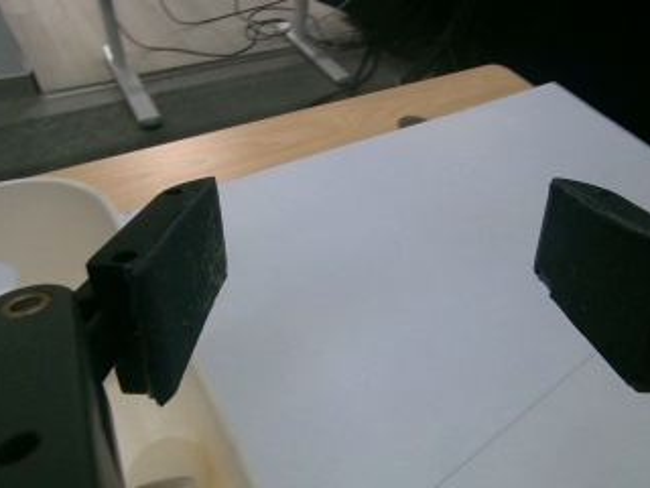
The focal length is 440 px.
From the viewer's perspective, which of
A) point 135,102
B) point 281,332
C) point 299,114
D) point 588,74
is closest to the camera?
point 281,332

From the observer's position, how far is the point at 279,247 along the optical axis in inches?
14.67

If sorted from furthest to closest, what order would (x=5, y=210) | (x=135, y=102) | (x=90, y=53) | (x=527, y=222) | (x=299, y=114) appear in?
(x=90, y=53) → (x=135, y=102) → (x=299, y=114) → (x=527, y=222) → (x=5, y=210)

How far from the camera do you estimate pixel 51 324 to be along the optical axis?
67mm

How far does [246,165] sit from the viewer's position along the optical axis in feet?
1.543

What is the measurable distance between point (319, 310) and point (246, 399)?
0.276 feet

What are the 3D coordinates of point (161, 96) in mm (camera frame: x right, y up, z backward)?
(-597, 541, -1653)

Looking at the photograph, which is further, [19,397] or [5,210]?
[5,210]

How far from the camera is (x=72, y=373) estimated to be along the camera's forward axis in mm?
58

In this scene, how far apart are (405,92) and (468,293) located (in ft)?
1.155

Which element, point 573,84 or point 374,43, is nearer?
point 573,84

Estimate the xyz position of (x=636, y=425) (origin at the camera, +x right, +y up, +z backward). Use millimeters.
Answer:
(224, -131, -300)

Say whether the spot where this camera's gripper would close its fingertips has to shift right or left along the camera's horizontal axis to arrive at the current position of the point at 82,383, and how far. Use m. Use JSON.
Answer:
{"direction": "left", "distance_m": 0.042}

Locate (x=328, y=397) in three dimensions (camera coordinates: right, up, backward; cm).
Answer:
(0.2, -10.2, -29.2)

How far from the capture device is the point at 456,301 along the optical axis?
0.353m

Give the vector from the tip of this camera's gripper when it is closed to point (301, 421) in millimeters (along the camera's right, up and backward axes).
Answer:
(-26, -117, -173)

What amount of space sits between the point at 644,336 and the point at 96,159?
1.551m

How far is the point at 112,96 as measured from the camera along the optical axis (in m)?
1.618

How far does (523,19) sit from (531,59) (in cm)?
13.1

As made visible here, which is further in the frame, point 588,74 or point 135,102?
point 135,102

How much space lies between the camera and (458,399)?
300 millimetres

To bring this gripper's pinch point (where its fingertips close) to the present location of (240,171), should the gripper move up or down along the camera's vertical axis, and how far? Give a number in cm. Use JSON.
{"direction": "up", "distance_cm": 7.0}

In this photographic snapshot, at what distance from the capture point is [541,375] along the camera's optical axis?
31.8 cm

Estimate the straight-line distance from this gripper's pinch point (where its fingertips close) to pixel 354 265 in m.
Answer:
0.262

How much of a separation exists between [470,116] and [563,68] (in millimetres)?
975

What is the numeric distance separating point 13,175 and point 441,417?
1.442m

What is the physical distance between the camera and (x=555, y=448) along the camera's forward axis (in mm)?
284
